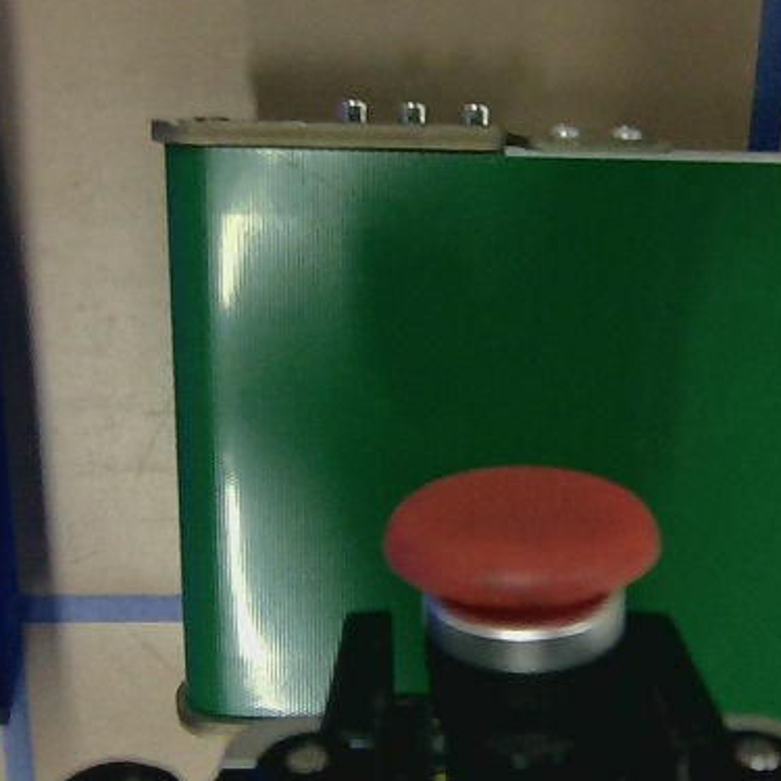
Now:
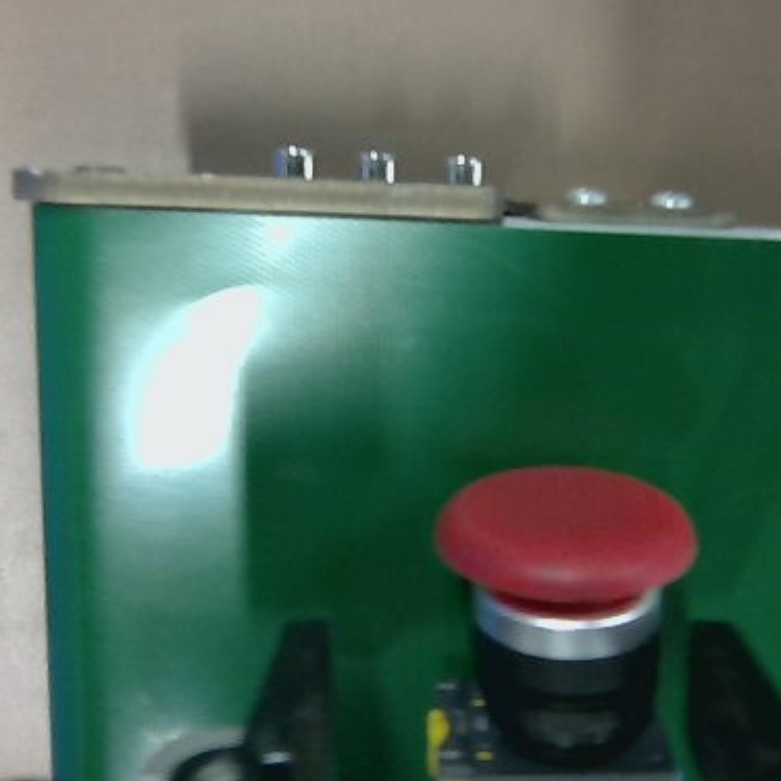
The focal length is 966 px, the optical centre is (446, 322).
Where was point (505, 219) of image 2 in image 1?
[506, 149]
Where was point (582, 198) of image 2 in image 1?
[561, 133]
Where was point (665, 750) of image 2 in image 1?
moved
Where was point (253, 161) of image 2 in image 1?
[305, 104]
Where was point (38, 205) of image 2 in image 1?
[169, 146]
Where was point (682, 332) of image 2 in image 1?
[631, 231]
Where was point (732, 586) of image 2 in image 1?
[667, 412]
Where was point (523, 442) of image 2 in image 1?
[519, 312]
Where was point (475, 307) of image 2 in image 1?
[485, 215]
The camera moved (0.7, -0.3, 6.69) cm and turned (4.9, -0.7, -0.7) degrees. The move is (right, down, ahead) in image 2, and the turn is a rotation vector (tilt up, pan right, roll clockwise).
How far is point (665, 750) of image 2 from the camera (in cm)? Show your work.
Match in image 1: it moved, so can't triangulate
Estimated depth ~ 14.4 cm
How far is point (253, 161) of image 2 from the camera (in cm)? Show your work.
Match in image 1: (305, 104)
Lens distortion: small
Corrected for the turn = (305, 104) rotated by (-4.9, 0.7, 0.7) degrees = (321, 188)
Parallax in x = 321 - 253 = 68 px
Pixels from centre = 321 - 446 = -125 px
Depth = (focal length * move right - pixels from centre * move ahead) / parallax = (966 * 0.7 - (-125) * 6.69) / 68 = (676.2 - (-836.25)) / 68 = 1512.45 / 68 = 22.2 cm
